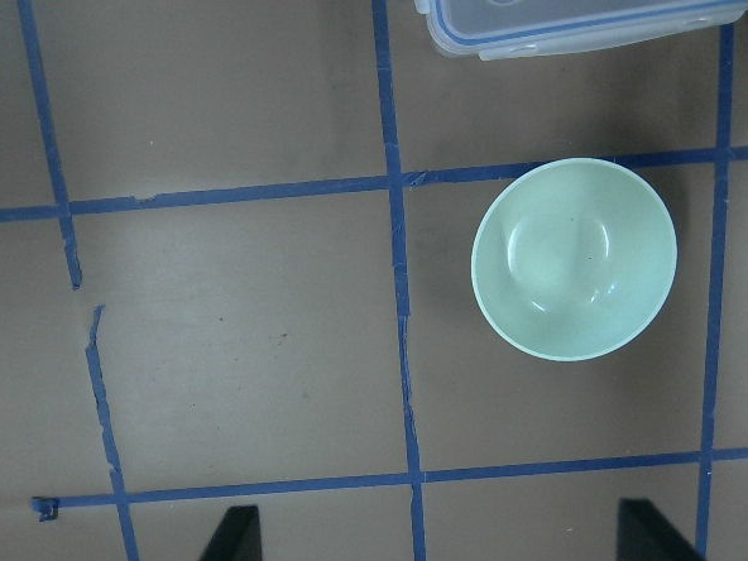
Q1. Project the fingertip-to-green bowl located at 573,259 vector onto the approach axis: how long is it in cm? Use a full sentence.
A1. Depth-wise, along the approach, the green bowl located at 573,259 lies in front of the fingers by 28.9 cm.

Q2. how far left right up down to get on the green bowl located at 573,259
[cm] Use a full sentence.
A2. Relative to where the gripper currently aims, the green bowl located at 573,259 lies 12.3 cm right and 5.9 cm up.

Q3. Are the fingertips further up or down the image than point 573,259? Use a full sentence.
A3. The fingertips are further down in the image.

